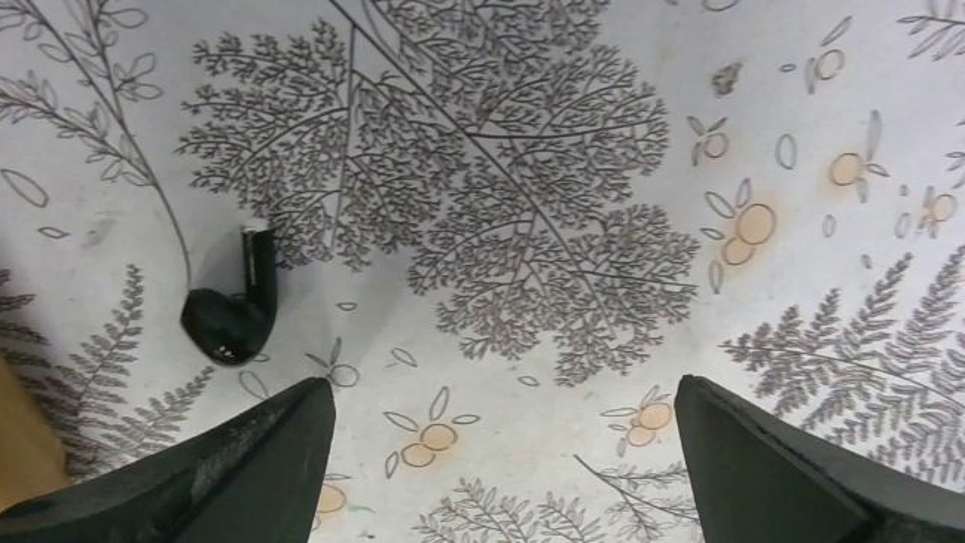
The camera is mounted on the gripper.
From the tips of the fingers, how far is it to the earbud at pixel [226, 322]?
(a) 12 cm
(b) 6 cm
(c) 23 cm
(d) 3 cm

(b) 6 cm

